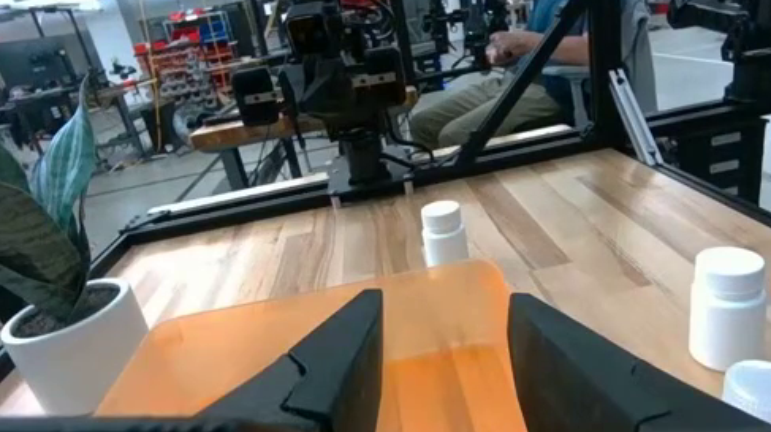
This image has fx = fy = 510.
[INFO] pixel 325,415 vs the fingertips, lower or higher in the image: lower
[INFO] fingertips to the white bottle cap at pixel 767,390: 22.1 cm
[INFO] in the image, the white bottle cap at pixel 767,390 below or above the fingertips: below
